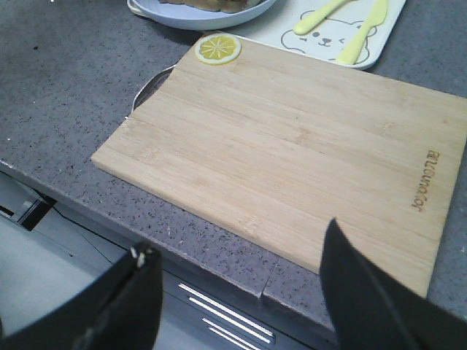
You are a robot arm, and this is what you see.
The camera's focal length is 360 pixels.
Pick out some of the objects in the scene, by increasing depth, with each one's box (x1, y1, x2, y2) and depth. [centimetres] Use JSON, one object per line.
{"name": "wooden cutting board", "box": [92, 40, 467, 295], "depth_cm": 36.5}
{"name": "yellow plastic utensil", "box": [336, 0, 388, 65], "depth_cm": 44.4}
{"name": "lemon slice", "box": [195, 34, 242, 65], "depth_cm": 45.3}
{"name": "yellow plastic utensil", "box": [293, 0, 352, 35], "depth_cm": 48.5}
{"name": "white cutting mat", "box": [223, 0, 405, 69], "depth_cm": 49.8}
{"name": "light blue bowl", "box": [132, 0, 277, 31], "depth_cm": 51.6}

